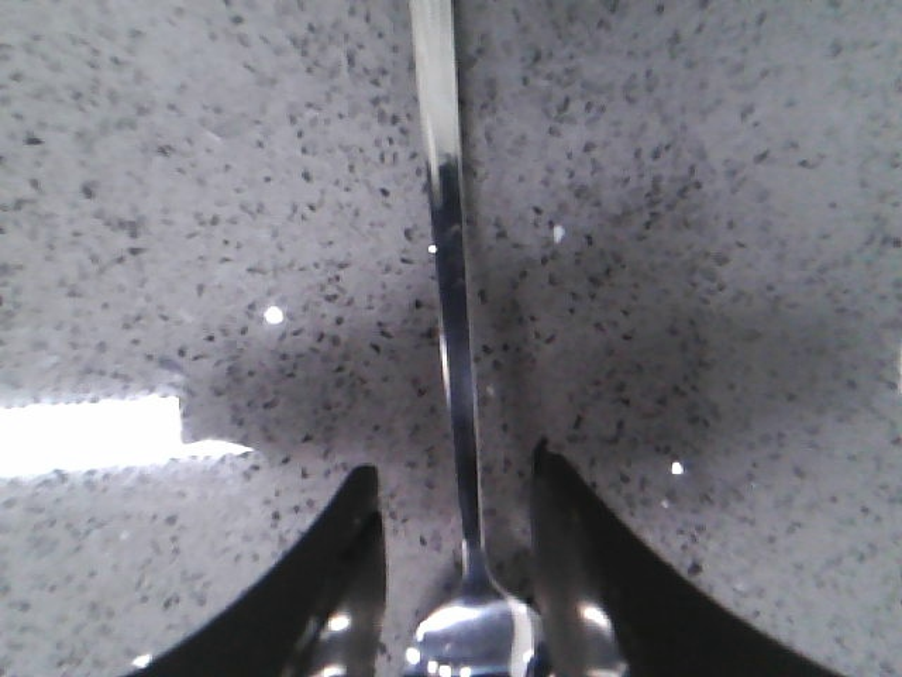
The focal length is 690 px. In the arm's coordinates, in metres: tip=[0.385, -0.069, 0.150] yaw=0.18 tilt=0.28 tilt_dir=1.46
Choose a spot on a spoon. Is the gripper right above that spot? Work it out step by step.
Spoon: pixel (454, 354)
Going straight down, the gripper lands at: (448, 451)
Gap right in the picture ~ 0.002 m
Gap up in the picture ~ 0.022 m
Picture right, in the arm's axes = (cos(yaw), sin(yaw)) = (cos(0.18), sin(0.18)) = (0.984, 0.179)
Picture up, in the arm's axes = (-sin(yaw), cos(yaw)) = (-0.179, 0.984)
Move = gap right * picture right + gap up * picture up = 0.002 * (0.984, 0.179) + 0.022 * (-0.179, 0.984) = (-0.002, 0.022) m
Target = tip + move = (0.385, -0.069) + (-0.002, 0.022) = (0.383, -0.047) m
Length of the move = sqrt((-0.002)**2 + 0.022**2) = 0.022 m
Lined up (within 0.02 m)? 0.022 >= 0.02, so no
